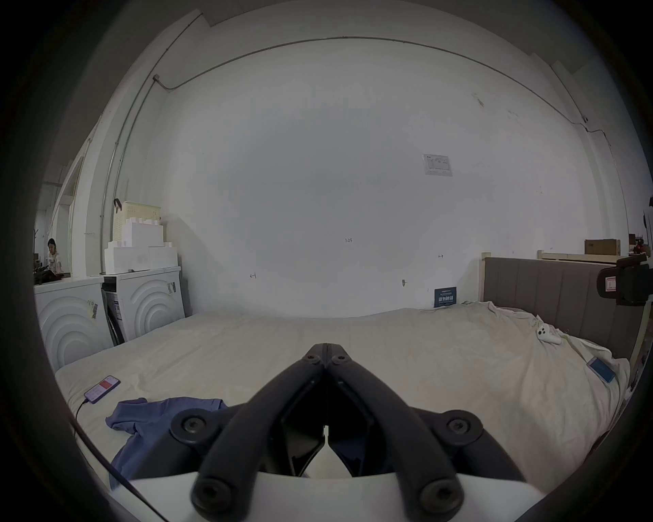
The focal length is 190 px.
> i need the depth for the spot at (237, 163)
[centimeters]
120.9 centimeters
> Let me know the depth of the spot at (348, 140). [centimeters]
114.3 centimeters
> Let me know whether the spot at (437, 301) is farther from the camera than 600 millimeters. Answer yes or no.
yes
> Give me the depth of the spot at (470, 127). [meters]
1.046 meters
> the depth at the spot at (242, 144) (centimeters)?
119.8 centimeters
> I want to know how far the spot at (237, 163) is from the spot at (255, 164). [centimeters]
15.3 centimeters
